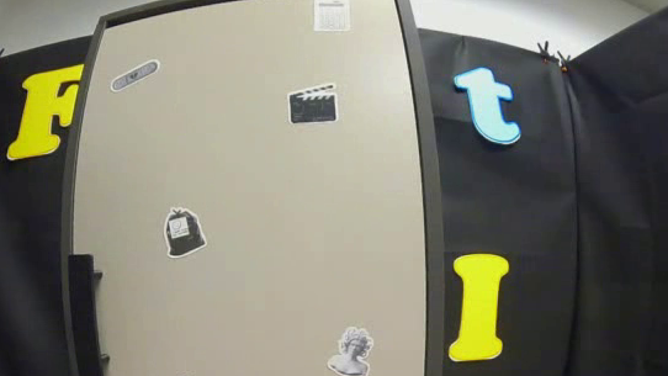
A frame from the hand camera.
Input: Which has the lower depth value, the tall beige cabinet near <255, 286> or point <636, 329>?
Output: the tall beige cabinet near <255, 286>
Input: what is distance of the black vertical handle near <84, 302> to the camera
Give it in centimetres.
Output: 32.8 centimetres
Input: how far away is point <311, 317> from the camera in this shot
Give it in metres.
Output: 0.339 metres
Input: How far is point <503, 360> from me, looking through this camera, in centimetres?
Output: 101.9 centimetres
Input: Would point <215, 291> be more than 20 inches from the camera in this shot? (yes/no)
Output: no
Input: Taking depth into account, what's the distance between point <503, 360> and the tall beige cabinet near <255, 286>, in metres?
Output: 1.017 metres
